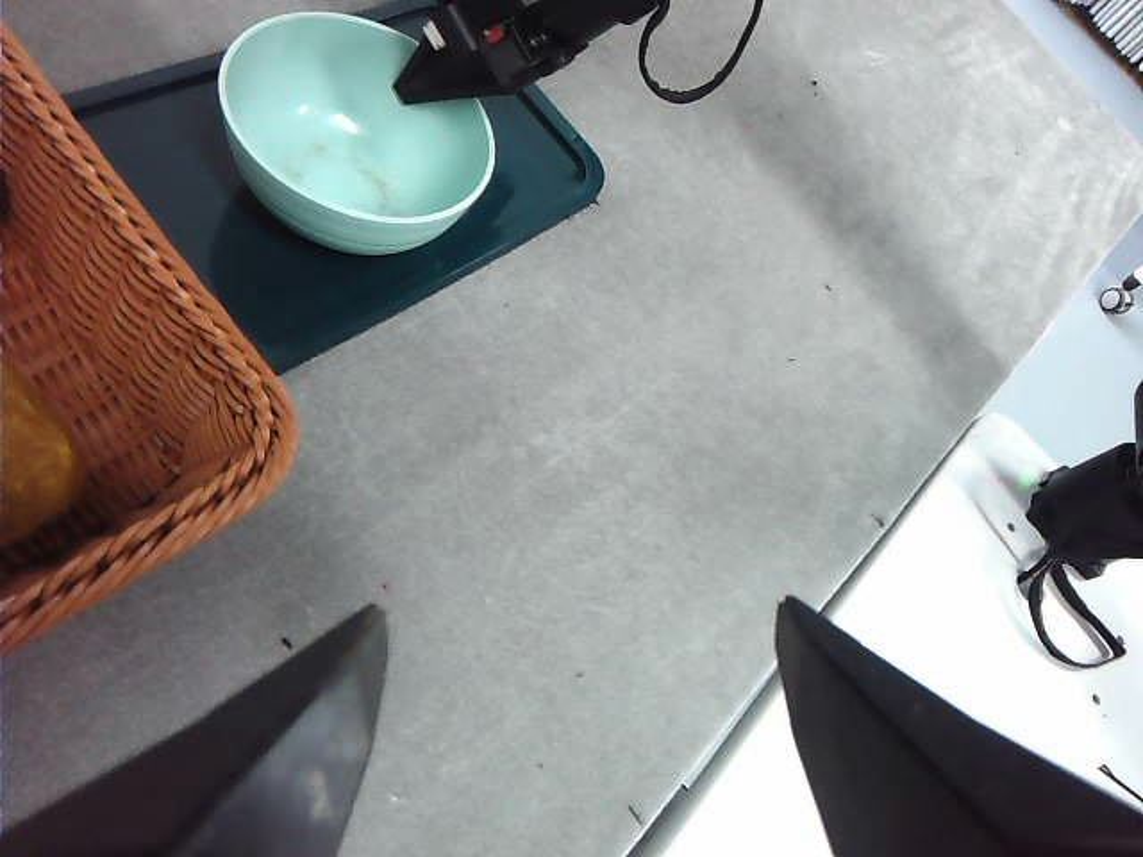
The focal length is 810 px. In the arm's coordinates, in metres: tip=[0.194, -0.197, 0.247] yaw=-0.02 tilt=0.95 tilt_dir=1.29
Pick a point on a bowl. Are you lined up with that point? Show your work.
Bowl: pixel (356, 134)
Where the gripper would land if it went straight down: (387, 805)
Gap right in the image ≈ -0.058 m
Gap up in the image ≈ 0.316 m
Image right, in the arm's axes = (cos(yaw), sin(yaw)) = (cos(-0.02), sin(-0.02)) = (1.000, -0.020)
Image up, in the arm's axes = (-sin(yaw), cos(yaw)) = (0.020, 1.000)
Move = gap right × image right + gap up × image up = -0.058 × (1.000, -0.020) + 0.316 × (0.020, 1.000) = (-0.052, 0.317) m
New position = tip + move = (0.194, -0.197) + (-0.052, 0.317) = (0.142, 0.120) m
Length of the move = √((-0.052)² + 0.317²) = 0.321 m
Lined up (within 0.02 m)? 0.321 ≥ 0.02, so no
